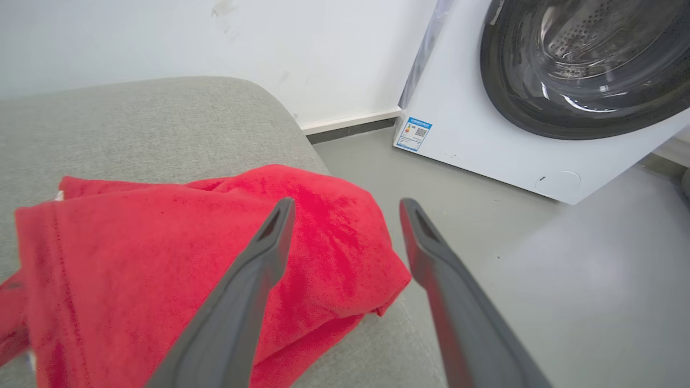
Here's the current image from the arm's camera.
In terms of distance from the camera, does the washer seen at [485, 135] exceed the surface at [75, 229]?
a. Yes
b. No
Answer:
a
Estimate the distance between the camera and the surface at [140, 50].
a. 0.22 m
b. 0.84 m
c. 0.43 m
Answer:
c
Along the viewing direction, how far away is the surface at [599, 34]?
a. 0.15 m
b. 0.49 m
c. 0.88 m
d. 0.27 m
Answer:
b
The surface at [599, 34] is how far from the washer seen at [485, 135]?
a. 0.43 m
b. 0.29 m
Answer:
b
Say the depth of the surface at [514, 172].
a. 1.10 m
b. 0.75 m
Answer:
b
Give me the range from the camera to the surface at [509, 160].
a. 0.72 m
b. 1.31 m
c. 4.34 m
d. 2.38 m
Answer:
a
